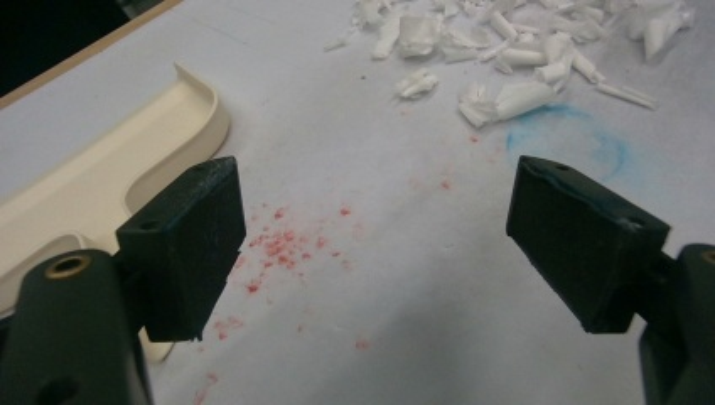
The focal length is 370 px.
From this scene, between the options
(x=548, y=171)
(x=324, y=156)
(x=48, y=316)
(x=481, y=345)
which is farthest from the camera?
(x=324, y=156)

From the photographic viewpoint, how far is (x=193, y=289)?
7.5cm

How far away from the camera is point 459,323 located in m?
0.124

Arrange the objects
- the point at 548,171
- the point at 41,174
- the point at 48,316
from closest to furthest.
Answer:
the point at 48,316
the point at 548,171
the point at 41,174

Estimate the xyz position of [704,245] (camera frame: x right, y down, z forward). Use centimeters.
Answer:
(6.6, 0.8, 6.8)

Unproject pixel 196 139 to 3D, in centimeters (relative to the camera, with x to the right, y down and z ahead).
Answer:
(-8.5, -3.3, 19.4)

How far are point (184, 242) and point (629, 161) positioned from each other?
6.36 inches

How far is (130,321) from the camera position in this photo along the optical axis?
5.9 cm

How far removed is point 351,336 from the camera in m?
0.130

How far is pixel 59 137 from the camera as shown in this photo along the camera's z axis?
0.266 meters

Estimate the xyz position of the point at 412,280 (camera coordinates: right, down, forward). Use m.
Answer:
(0.021, 0.030, 0.137)

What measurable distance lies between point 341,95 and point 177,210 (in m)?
0.157

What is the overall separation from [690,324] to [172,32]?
0.393 metres

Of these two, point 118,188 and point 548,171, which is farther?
point 118,188

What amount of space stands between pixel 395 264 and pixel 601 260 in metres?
0.078

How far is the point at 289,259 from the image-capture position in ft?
0.509

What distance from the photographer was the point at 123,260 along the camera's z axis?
0.225ft

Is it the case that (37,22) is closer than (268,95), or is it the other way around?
(268,95)

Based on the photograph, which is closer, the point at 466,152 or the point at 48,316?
the point at 48,316

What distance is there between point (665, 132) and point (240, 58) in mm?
258

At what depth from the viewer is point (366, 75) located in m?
0.220

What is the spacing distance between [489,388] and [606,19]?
0.655ft

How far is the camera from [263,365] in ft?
0.430
